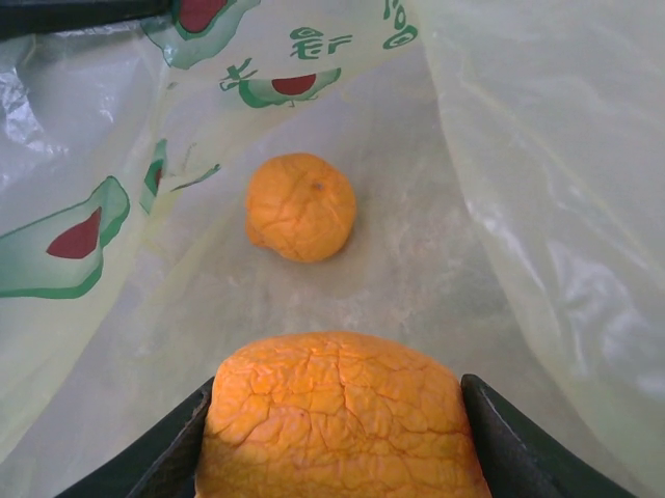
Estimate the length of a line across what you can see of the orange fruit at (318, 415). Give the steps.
True size ≈ 5.1 cm
Edge pixels: (208, 415), (466, 415)
Size in the image = 466 − 208 = 258 px
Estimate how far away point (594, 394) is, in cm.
16.1
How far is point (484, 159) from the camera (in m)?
0.250
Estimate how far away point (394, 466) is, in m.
0.068
